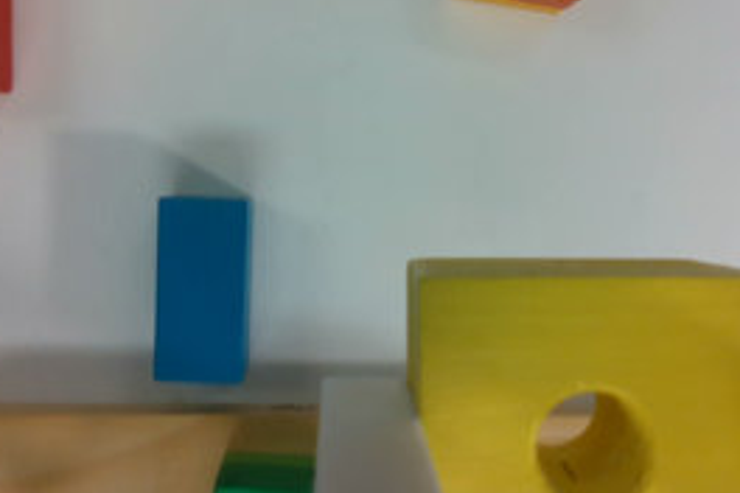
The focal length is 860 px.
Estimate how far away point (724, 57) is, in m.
0.308
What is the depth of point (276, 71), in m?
0.305
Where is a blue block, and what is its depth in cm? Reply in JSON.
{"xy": [203, 231], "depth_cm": 27.7}
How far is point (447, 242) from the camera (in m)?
0.307
